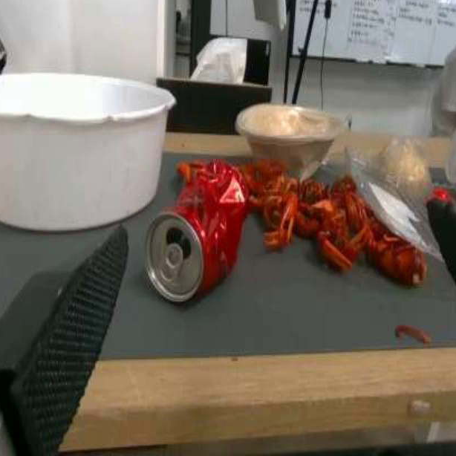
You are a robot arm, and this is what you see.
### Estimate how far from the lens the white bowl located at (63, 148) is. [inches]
12.4 inches

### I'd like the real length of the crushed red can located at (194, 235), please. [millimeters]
125 millimeters

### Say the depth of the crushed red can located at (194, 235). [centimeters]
26.3 centimeters

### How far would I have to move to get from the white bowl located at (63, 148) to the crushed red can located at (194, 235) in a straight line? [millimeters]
143 millimeters

